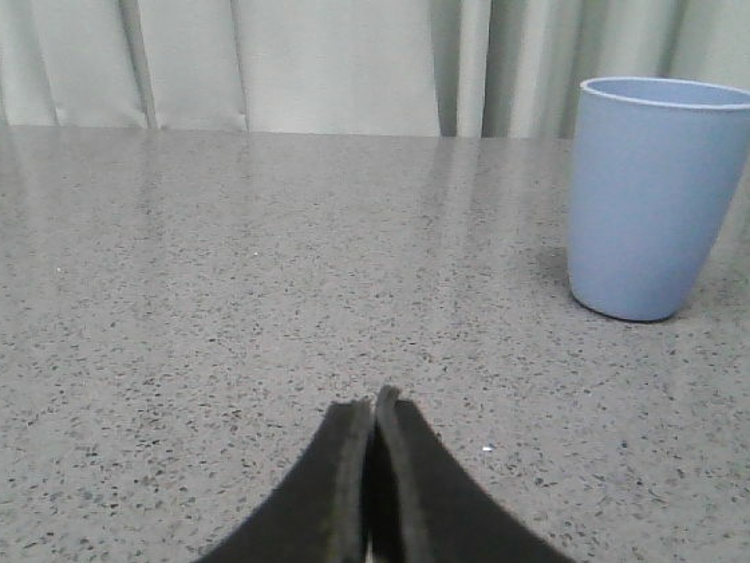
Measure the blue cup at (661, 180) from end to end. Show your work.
Real size ≈ 11.9 cm
Opposite edges: (641, 319), (676, 80)
Size in pixels = sqrt((676 - 641)^2 + (319 - 80)^2) = 242 px
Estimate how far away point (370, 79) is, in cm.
64.4
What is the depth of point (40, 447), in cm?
22.5
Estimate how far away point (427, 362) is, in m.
0.282
